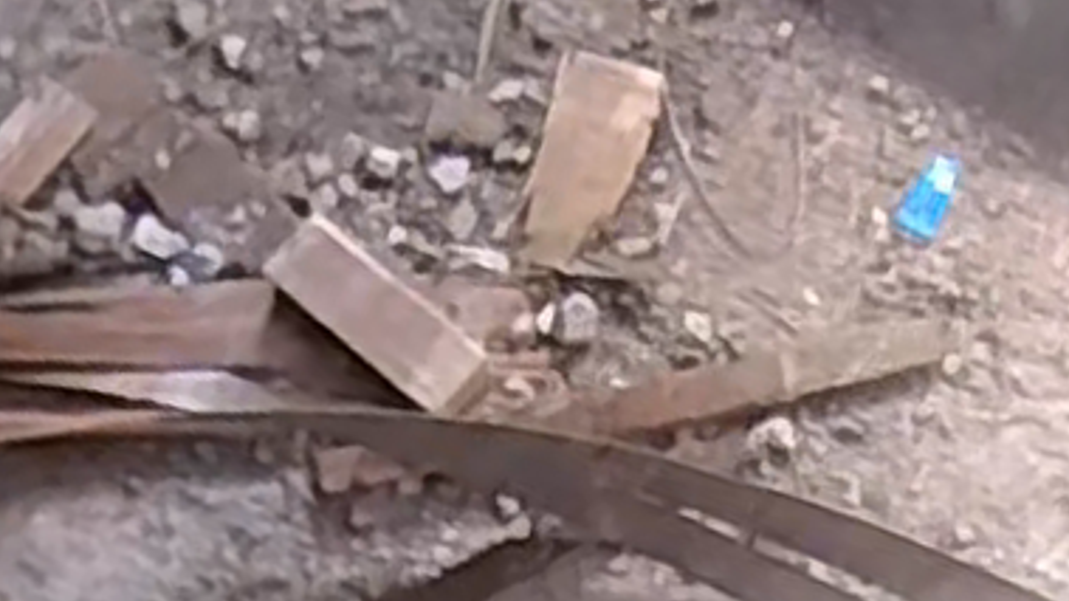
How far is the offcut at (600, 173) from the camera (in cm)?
103.8
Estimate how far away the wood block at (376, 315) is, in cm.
98.9
